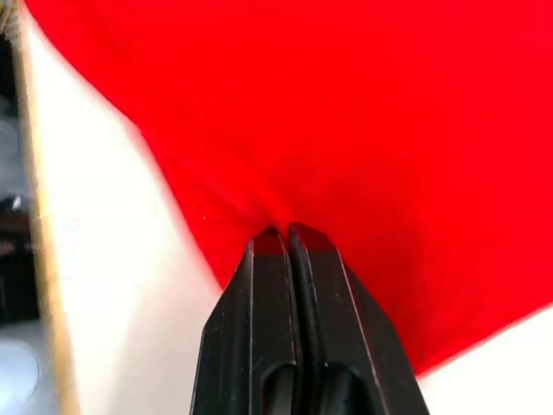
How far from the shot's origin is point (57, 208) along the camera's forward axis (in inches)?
6.24

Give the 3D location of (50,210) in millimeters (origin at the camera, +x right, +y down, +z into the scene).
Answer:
(-97, 1, 159)

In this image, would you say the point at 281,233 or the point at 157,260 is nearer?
the point at 281,233

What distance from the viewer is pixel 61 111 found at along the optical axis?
0.181 m

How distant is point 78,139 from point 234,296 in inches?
5.69

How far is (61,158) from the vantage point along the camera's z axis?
170mm

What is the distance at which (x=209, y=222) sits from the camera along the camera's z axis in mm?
111

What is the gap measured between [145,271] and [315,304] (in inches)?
3.46

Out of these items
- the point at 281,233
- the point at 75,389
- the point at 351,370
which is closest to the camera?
the point at 351,370

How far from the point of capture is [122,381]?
0.124 metres

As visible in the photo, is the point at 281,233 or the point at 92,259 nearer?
the point at 281,233

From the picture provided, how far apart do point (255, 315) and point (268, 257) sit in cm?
1.4

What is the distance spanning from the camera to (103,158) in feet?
0.538

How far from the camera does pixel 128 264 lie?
0.137 metres

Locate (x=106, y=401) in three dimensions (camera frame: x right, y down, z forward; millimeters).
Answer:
(-56, 64, 124)

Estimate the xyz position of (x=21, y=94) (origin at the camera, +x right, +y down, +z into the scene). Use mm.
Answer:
(-131, -58, 188)

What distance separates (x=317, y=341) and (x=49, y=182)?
15.4cm

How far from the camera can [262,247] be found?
76 millimetres

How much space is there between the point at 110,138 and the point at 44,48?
8.0 centimetres

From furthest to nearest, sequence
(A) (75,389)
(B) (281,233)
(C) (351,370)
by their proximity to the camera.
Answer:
(A) (75,389), (B) (281,233), (C) (351,370)

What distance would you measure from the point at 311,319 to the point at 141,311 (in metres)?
0.087

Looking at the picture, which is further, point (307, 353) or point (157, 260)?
point (157, 260)

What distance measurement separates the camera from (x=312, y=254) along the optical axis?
0.238ft
